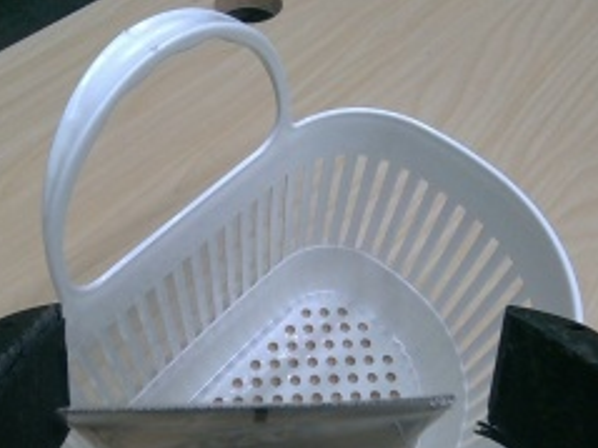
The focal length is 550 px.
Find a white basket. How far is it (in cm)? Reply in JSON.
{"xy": [319, 289], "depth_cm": 25.8}
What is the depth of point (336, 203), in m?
0.214
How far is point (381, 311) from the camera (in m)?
0.250
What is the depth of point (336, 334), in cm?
25.1
